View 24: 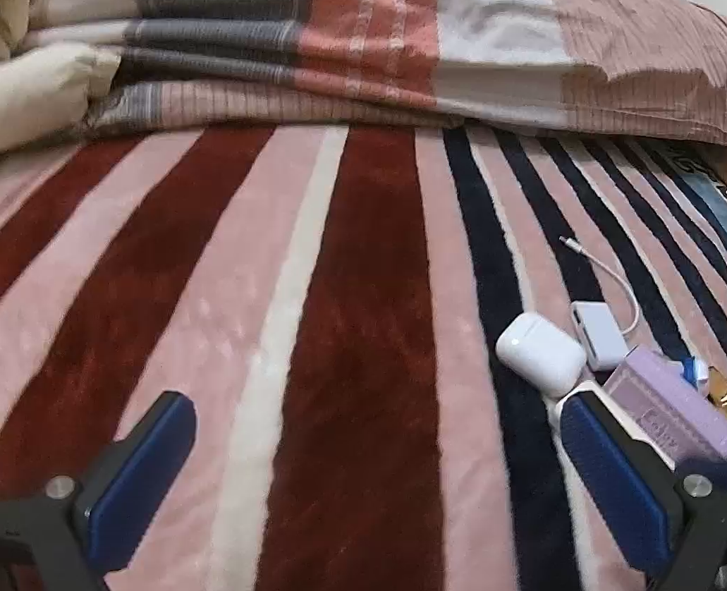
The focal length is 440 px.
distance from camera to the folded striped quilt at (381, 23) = 41.3cm
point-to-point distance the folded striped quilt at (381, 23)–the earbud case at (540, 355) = 39.2cm
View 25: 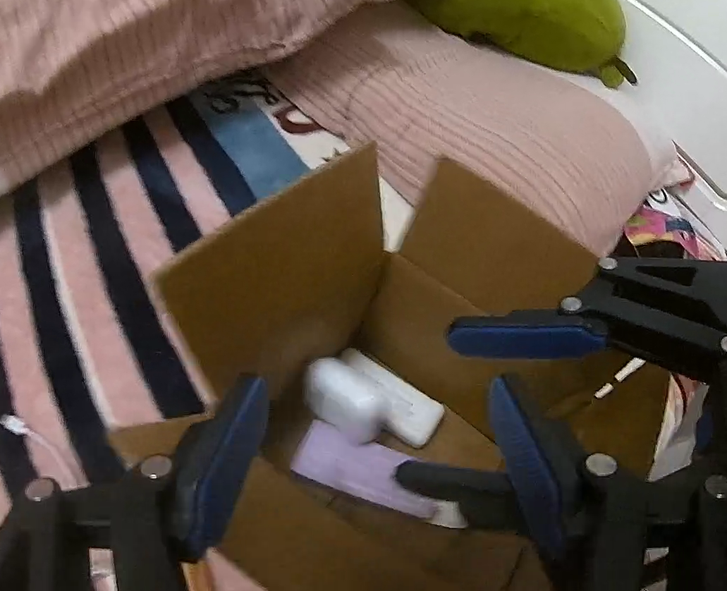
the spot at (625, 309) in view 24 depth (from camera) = 28.0cm
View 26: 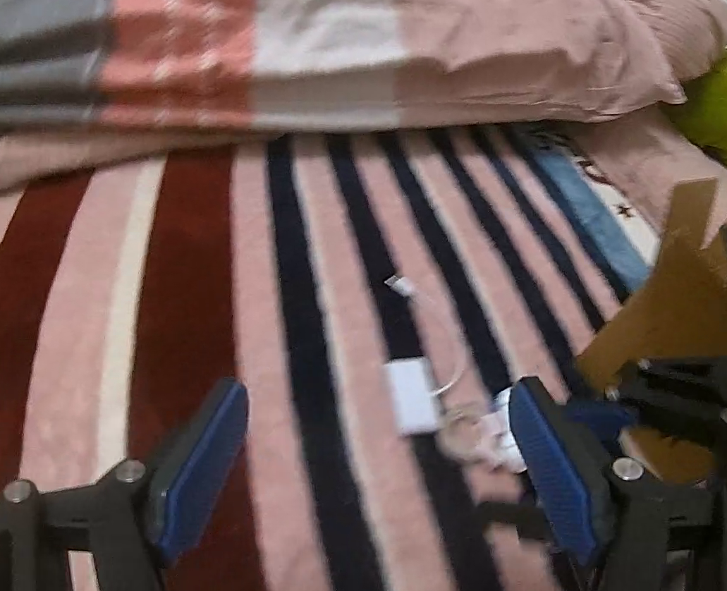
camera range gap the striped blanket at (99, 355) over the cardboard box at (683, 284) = 4.1cm
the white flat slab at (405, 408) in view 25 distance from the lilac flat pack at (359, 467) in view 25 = 5.6cm
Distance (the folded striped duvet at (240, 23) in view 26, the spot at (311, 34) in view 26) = 7.8cm
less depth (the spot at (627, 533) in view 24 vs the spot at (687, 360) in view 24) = the spot at (627, 533) in view 24
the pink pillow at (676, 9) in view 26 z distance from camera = 42.7cm
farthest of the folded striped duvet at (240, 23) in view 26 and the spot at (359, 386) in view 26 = the folded striped duvet at (240, 23) in view 26
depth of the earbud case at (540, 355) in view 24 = 22.6cm
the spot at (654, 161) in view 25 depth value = 45.0cm
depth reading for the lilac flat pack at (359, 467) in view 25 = 25.3cm
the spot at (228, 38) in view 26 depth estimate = 37.1cm
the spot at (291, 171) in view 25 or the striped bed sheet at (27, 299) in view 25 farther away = the spot at (291, 171) in view 25
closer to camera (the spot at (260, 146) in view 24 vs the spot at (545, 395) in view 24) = the spot at (545, 395) in view 24
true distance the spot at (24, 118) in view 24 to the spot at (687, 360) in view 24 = 59.6cm
